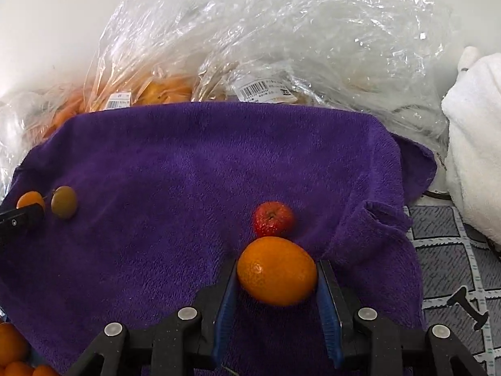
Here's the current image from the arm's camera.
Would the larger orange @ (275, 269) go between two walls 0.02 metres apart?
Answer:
no
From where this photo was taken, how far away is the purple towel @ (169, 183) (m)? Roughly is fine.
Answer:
0.18 metres
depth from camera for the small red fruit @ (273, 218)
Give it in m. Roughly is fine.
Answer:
0.13 metres
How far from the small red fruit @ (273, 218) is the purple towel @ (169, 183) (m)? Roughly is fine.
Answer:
0.09 metres
